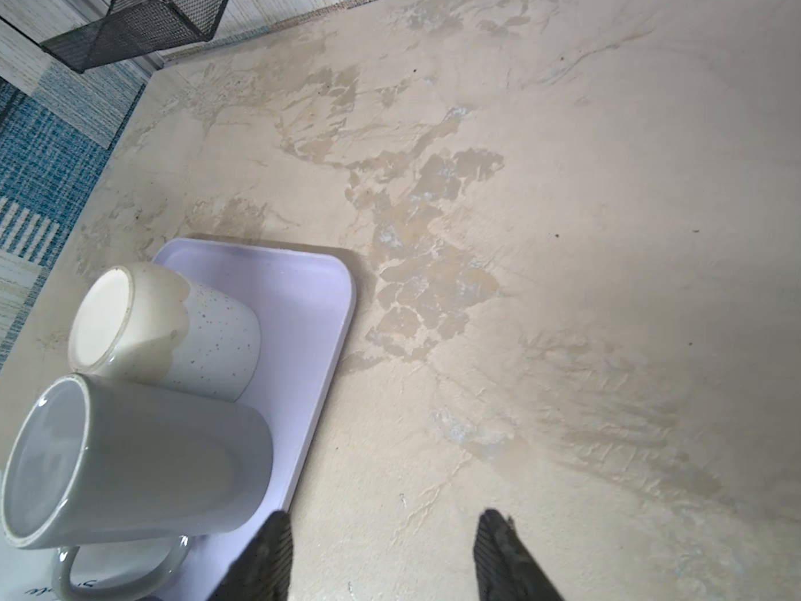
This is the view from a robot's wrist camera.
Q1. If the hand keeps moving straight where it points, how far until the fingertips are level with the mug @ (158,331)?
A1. It's 5.9 inches.

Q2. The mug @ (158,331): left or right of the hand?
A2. Left for the mug @ (158,331).

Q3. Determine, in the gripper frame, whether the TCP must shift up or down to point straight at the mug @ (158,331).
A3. The gripper should go down.

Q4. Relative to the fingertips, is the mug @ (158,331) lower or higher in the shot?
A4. The mug @ (158,331) is higher in the shot.

